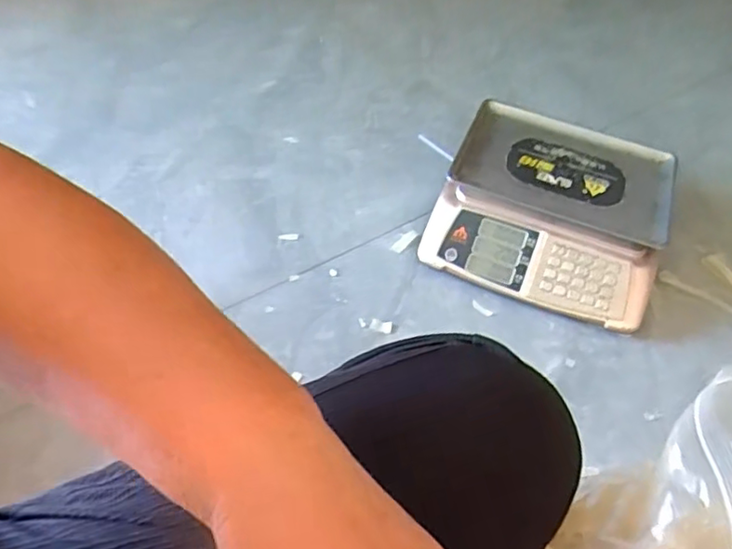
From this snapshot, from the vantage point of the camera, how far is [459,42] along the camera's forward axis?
4.507 feet

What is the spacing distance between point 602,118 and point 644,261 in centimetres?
49.6

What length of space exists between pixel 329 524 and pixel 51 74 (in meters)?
1.384

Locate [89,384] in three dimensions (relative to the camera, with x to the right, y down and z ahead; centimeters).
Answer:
(-10.0, 4.0, 22.5)

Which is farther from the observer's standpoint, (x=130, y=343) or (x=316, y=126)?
(x=316, y=126)

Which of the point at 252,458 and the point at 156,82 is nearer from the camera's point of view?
the point at 252,458

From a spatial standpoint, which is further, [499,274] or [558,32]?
[558,32]

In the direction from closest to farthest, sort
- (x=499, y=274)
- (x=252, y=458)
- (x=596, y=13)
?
(x=252, y=458)
(x=499, y=274)
(x=596, y=13)

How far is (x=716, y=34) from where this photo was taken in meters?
1.547

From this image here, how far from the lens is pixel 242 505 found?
0.195 meters

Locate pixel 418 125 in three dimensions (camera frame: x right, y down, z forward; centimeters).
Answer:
(10.4, -29.8, 123.9)

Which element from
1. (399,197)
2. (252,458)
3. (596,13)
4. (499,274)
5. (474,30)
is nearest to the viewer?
(252,458)

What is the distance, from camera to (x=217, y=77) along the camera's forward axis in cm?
126.6

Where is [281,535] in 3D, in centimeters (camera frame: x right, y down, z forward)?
(-2.6, 8.0, 19.0)

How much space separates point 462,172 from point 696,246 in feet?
1.435

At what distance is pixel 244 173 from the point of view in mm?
1097

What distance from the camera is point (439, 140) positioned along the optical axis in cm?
121.7

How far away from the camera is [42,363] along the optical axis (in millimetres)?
232

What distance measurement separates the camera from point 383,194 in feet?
3.566

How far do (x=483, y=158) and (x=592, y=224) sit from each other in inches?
7.72

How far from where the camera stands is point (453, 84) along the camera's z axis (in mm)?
1310

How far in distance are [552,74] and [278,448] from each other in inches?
51.88

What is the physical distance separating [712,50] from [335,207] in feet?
3.528
